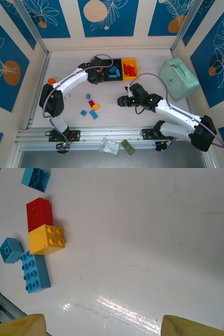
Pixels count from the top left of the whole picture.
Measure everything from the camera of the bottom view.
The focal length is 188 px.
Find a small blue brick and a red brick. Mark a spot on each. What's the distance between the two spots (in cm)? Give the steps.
Small blue brick: at (36, 177), depth ~ 28.5 cm
Red brick: at (39, 214), depth ~ 27.3 cm
Difference across the image ~ 6.0 cm
Depth difference = 28.5 - 27.3 = 1.2 cm
Total distance = sqrt(difference across the image**2 + depth difference**2) = sqrt(6.0**2 + 1.2**2) = 6.1 cm
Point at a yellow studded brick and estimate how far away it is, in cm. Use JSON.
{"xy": [47, 239], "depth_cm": 24.9}
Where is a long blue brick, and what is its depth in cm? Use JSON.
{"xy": [35, 271], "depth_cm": 27.7}
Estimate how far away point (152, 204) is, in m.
0.205
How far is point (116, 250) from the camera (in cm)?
22.7
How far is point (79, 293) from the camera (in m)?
0.255
